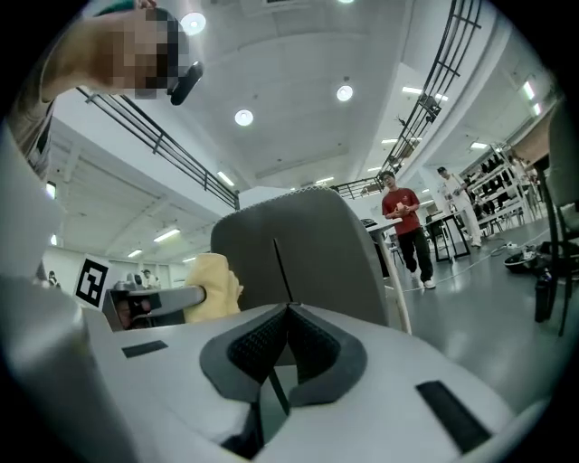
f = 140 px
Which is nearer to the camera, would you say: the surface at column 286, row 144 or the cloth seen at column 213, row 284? the cloth seen at column 213, row 284
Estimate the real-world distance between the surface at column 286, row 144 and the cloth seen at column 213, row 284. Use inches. 274.9 inches
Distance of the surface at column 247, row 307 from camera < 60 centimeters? yes
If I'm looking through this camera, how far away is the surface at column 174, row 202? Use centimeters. 240.8 centimeters
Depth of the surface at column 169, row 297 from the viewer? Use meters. 0.145 meters
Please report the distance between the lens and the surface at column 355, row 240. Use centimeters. 26.4 centimeters
